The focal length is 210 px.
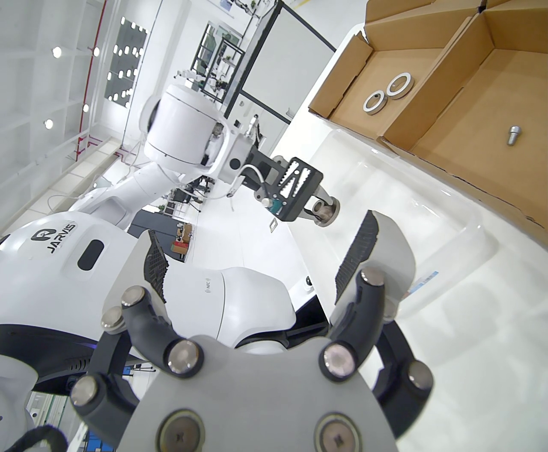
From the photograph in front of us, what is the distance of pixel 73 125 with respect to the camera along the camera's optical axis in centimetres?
500.6

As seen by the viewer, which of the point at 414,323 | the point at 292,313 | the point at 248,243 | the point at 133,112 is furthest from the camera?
the point at 133,112

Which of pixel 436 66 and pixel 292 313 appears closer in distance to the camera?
pixel 436 66

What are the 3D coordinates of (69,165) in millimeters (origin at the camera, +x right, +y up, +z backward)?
(-5133, 1334, -5303)

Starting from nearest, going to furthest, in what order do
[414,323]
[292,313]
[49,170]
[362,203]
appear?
[414,323]
[362,203]
[292,313]
[49,170]

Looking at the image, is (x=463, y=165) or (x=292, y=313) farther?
(x=292, y=313)

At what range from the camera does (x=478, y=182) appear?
24.1 centimetres

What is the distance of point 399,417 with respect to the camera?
4.9cm

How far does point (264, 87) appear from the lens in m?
0.905

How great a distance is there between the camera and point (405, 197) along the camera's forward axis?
32.4 centimetres

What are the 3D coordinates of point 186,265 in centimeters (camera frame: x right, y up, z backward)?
(-18.3, -11.8, -48.8)

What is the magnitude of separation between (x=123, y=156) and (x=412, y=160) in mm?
7060

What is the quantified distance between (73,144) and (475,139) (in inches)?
289.58

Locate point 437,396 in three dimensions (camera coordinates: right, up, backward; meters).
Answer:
(0.201, -0.208, -0.208)

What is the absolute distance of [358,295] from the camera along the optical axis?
0.071 m

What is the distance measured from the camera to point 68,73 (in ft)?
13.599

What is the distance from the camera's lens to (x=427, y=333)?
24.1cm

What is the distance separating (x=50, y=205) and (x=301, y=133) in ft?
21.431

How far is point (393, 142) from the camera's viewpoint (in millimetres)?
328

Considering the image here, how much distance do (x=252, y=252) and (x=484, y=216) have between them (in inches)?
90.26

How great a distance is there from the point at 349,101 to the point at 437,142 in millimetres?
300

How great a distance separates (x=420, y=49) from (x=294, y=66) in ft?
2.069

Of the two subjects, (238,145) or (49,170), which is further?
(49,170)
